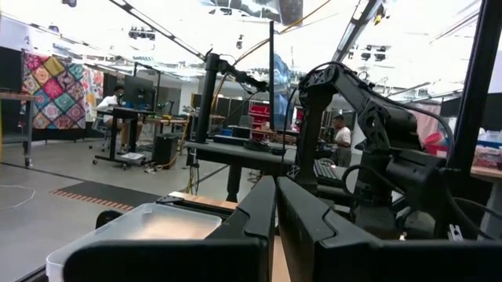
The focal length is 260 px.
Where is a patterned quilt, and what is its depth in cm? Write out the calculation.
Pixel: (52, 75)
Opposite edges: (54, 57), (54, 128)
Size in the image = 128 − 57 = 71 px
Actual size ≈ 136.5 cm
Depth = focal length × actual size ÷ size in the image = 260 × 136.5 ÷ 71 = 499.9 cm
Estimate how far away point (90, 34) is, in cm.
537.4
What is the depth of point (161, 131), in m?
4.929
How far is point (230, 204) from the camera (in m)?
0.816
